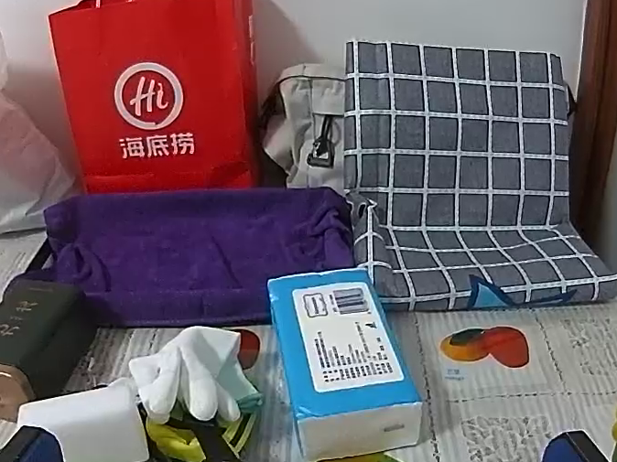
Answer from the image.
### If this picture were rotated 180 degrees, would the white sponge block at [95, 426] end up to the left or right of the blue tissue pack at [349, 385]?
right

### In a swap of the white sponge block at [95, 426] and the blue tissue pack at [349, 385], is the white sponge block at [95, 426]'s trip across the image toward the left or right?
right

